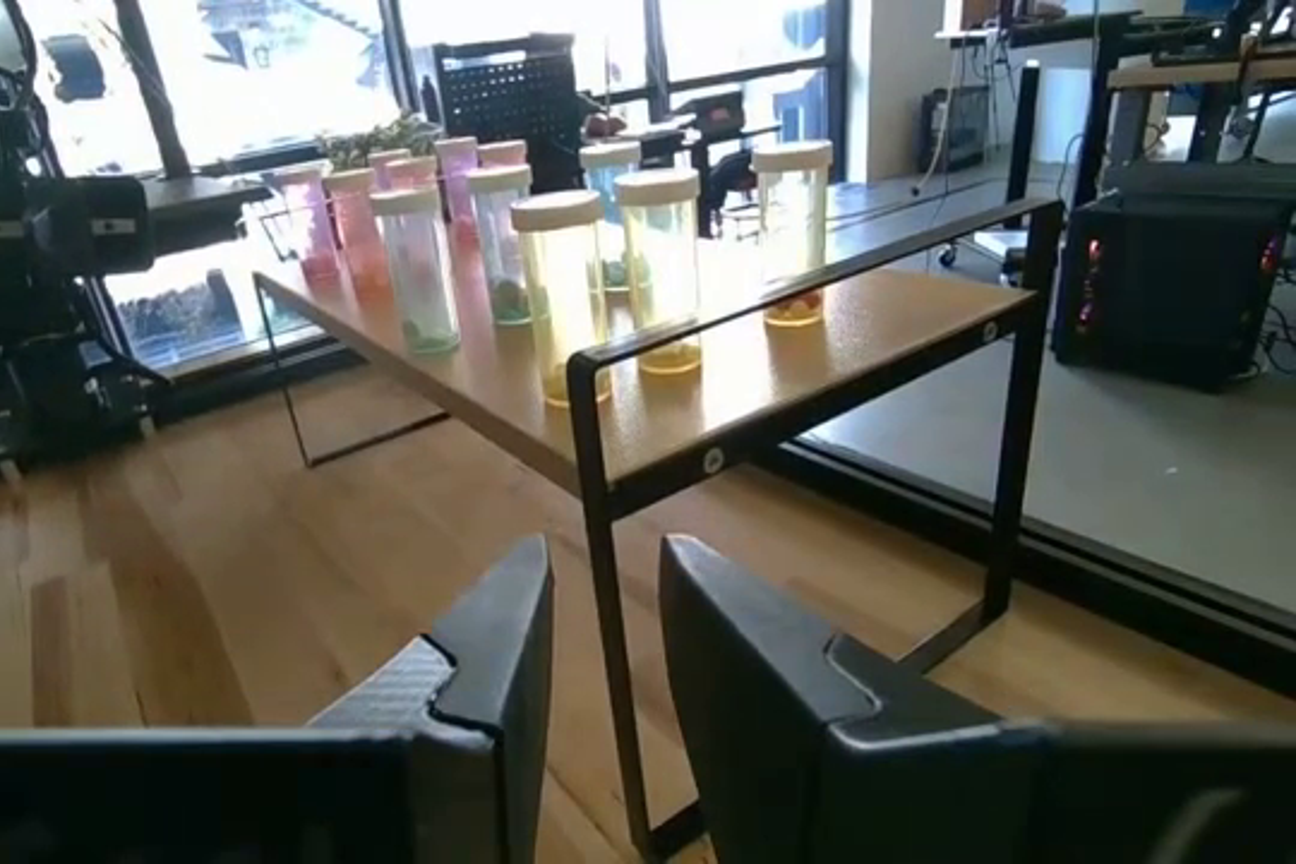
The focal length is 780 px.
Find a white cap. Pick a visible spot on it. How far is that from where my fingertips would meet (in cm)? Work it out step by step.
Where the fingertips would meet: pixel (618, 565), depth ≈ 10.9 cm
White cap: pixel (553, 212), depth ≈ 23.6 cm
Ahead = object depth − fingertip depth = 23.6 − 10.9 = 12.7 cm
Right of the fingertips ≈ -0.7 cm
Down from the fingertips ≈ -8.6 cm
Distance = √(ahead² + right² + down²) = √(12.7² + (-0.7)² + (-8.6)²) = 15.4 cm
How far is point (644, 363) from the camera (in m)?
0.26
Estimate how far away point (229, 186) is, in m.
1.11
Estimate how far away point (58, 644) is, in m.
0.41
